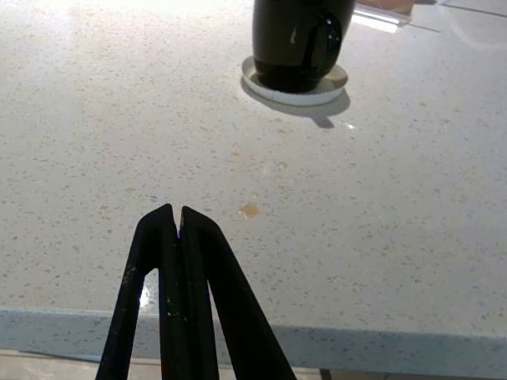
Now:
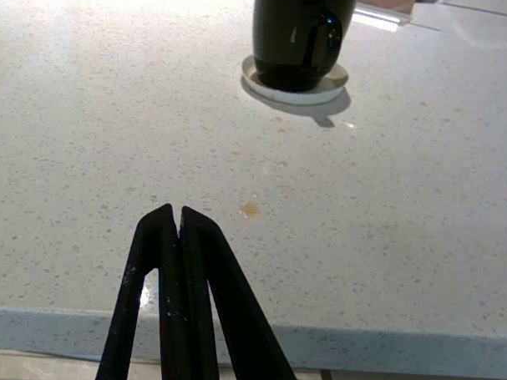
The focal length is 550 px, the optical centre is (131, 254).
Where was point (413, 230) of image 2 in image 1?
[412, 230]
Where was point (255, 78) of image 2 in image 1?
[254, 79]
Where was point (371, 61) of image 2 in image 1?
[370, 62]
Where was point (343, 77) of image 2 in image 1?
[343, 78]
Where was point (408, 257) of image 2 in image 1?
[407, 257]
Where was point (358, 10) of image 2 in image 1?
[358, 11]
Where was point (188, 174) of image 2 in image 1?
[188, 174]
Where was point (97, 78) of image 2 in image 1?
[97, 79]
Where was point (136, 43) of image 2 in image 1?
[136, 44]
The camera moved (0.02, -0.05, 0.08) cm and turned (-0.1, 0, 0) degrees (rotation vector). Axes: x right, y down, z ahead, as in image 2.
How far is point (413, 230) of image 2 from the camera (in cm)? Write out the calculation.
Match in image 1: (412, 230)
Lens distortion: small
With the camera's turn undone = (412, 230) rotated by (0.1, 0, 0) degrees = (412, 229)
Shift in x = 412 - 413 = -1 px, too small to triangulate
Depth by eye: about 38.9 cm
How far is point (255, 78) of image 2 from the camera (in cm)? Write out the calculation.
Match in image 1: (254, 79)
Lens distortion: small
With the camera's turn undone = (254, 79) rotated by (0.1, 0, 0) degrees = (254, 78)
Shift in x = 254 - 255 = -1 px, too small to triangulate
Depth by eye: about 55.7 cm
